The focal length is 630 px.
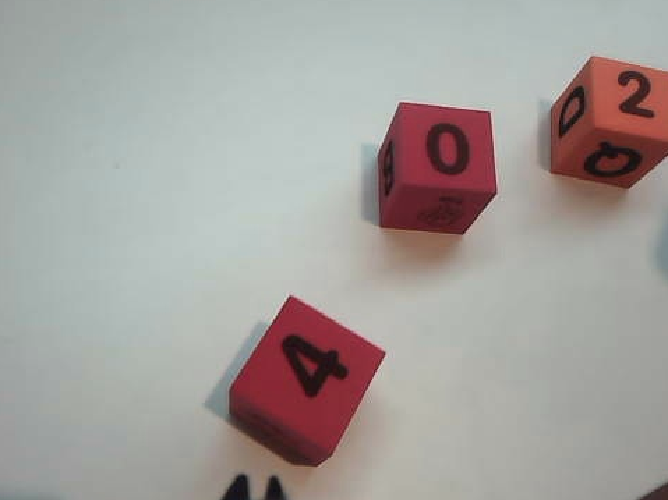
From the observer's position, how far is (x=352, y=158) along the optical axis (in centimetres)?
37.7

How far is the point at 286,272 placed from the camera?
341mm

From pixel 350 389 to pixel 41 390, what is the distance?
0.148m

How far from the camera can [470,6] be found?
44.3 cm

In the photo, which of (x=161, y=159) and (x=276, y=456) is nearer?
(x=276, y=456)

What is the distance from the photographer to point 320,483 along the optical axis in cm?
30.1

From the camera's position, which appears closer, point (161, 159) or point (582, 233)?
point (161, 159)

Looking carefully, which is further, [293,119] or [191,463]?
[293,119]

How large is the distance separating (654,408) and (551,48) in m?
0.243

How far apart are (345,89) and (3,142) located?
0.657 feet

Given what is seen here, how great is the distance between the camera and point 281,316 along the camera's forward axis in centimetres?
27.9

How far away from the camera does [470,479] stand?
0.312m

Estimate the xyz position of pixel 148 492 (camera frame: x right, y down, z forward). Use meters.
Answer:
(-0.085, 0.111, 0.288)

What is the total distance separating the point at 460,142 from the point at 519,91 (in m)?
0.113

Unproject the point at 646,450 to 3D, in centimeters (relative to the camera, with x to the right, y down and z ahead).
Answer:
(16.0, 10.3, 33.2)

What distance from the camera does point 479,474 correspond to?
0.314m

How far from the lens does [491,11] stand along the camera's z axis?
44.3 cm

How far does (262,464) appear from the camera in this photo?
300 millimetres

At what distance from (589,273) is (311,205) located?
165 millimetres

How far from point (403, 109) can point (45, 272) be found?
8.03 inches

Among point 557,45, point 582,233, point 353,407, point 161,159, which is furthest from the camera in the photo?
point 557,45

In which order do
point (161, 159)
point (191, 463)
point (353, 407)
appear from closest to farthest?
point (353, 407), point (191, 463), point (161, 159)

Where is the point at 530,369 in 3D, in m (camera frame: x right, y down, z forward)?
(0.104, 0.064, 0.340)
